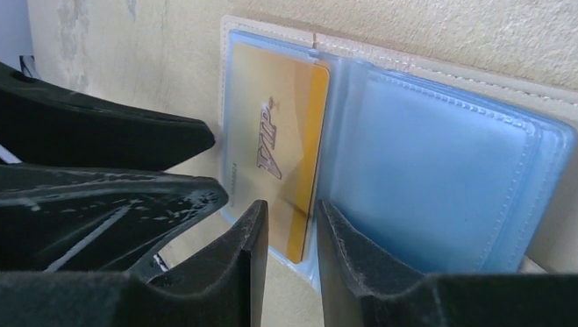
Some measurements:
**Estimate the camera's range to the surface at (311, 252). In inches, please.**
6.3 in

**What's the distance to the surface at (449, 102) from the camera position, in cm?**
10.3 cm

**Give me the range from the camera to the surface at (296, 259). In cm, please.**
16.4 cm

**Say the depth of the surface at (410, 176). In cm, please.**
11.4 cm

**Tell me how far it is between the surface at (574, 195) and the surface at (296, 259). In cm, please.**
10.5 cm

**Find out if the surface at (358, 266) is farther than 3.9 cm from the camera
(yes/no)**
yes

